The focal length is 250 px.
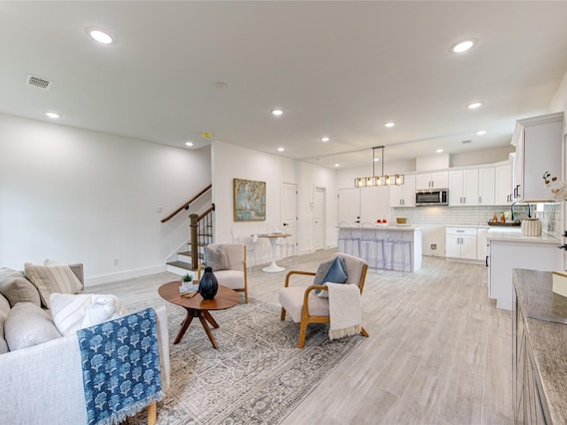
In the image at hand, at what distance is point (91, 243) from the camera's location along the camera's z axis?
4598 mm

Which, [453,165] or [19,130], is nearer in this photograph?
[19,130]

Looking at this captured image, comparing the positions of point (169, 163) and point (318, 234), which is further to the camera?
point (318, 234)

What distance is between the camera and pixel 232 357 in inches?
90.4

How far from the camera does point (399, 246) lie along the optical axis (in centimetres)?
537

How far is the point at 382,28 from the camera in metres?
2.05

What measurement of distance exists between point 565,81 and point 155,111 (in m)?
5.02

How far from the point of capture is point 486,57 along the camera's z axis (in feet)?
8.02

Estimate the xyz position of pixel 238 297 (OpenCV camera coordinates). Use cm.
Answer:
(-45, 85, 253)

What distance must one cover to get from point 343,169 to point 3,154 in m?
8.18

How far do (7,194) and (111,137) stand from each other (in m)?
1.78

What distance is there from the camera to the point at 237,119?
4.07 meters

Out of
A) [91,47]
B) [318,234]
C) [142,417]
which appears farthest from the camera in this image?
[318,234]

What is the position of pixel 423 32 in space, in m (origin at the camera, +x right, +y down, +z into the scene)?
(1.16, -1.49, 2.10)

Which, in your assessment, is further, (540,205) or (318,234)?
(318,234)

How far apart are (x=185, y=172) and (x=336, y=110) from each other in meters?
3.93

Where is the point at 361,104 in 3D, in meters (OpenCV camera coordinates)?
(1.09, -1.50, 3.51)

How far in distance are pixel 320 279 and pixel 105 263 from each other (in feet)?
13.9

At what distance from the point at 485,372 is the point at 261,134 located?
4.49m

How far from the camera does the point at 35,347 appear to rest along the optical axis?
124cm

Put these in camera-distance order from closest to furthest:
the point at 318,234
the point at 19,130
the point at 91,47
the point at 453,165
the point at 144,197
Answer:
the point at 91,47
the point at 19,130
the point at 144,197
the point at 453,165
the point at 318,234

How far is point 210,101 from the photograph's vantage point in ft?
11.2

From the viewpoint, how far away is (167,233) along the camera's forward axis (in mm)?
5699
